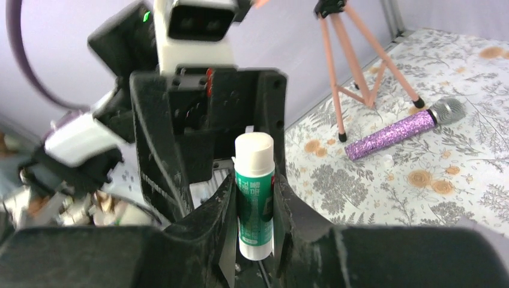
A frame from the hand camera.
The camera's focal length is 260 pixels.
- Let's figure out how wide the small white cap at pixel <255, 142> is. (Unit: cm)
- 1.7 centimeters.
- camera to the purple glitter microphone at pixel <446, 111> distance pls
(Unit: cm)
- 50.6 centimeters.
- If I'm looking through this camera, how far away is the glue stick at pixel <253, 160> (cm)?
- 11.4 centimeters.
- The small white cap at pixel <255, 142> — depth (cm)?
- 11.6 centimeters.
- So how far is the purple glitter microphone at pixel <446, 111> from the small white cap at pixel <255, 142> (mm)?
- 545 millimeters.
